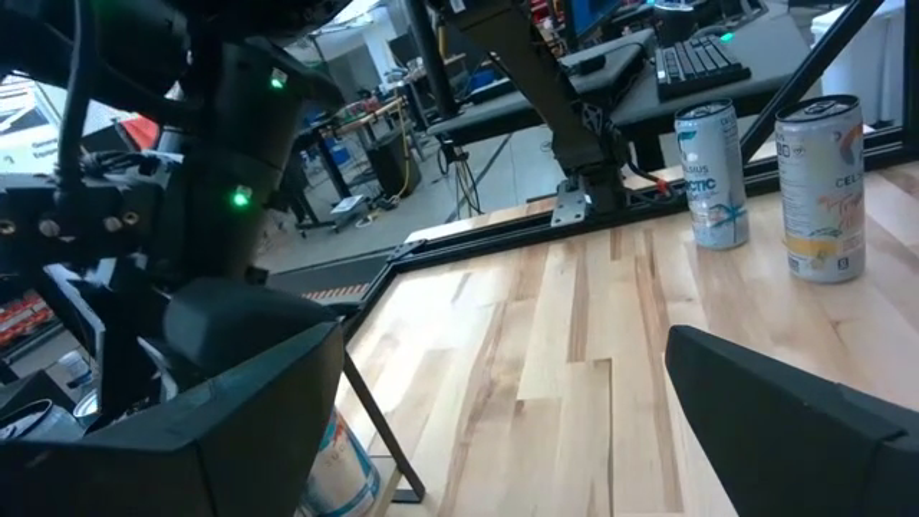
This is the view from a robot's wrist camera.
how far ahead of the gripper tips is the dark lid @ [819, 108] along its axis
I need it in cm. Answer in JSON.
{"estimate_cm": 30.7}
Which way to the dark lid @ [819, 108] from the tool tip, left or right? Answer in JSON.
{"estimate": "right"}
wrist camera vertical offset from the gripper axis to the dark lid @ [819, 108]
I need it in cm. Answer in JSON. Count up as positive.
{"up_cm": 4.5}
